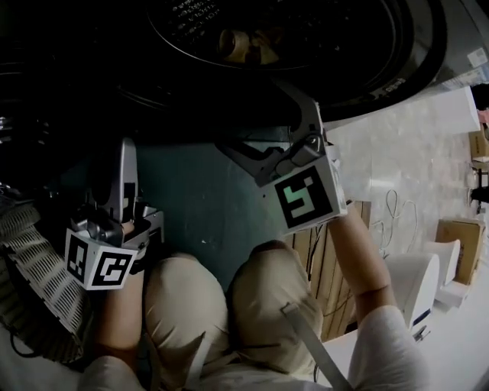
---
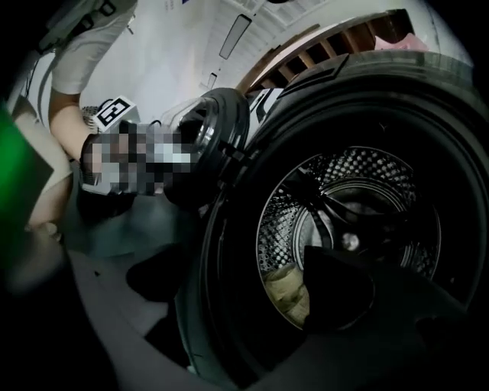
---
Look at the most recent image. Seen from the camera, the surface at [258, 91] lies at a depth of 665 mm.
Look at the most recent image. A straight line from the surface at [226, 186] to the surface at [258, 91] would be 820 mm long.
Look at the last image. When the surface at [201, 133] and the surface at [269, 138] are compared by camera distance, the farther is the surface at [201, 133].
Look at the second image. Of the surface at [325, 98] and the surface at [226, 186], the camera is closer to the surface at [325, 98].
